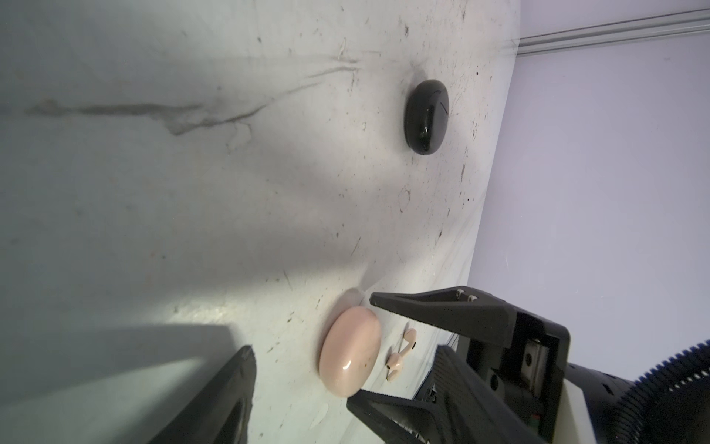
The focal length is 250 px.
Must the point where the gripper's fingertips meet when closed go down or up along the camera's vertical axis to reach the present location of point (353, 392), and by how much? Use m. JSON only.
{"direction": "down", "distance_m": 0.044}

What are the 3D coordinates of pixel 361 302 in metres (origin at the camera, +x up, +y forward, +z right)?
(-0.056, 0.179, 0.010)

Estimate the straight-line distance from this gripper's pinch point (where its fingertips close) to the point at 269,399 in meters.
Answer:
0.05

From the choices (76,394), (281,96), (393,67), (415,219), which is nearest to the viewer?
(76,394)

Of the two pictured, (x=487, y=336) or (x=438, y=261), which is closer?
(x=487, y=336)

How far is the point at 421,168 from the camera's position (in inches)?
8.95

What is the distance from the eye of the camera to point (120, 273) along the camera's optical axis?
6.4cm

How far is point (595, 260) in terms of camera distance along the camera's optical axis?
59.4cm

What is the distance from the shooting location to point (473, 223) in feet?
1.85

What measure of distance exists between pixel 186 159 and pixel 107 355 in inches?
2.07

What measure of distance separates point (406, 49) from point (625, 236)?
2.402 ft

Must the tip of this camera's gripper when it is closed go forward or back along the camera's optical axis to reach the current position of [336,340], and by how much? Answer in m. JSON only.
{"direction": "forward", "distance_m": 0.045}

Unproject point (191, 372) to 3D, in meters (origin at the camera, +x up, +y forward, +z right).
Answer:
(-0.049, 0.085, -0.053)

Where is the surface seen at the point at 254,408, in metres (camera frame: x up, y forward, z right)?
(-0.079, 0.112, -0.042)

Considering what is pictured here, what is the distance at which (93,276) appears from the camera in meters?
0.06

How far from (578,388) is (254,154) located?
0.624ft

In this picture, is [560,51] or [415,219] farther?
[560,51]

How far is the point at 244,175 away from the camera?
88 mm

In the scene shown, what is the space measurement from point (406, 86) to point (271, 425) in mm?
206

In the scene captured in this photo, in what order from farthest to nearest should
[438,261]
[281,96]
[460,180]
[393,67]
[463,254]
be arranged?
[463,254], [460,180], [438,261], [393,67], [281,96]

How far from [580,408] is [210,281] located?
0.574ft

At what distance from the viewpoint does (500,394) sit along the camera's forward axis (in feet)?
0.43

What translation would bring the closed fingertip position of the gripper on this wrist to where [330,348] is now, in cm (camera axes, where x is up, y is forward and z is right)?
(-1.6, 4.4, -0.9)

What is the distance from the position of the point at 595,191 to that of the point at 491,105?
36.7 cm

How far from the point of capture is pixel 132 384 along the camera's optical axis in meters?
0.07

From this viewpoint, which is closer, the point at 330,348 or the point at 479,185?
the point at 330,348

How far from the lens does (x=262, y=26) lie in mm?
83
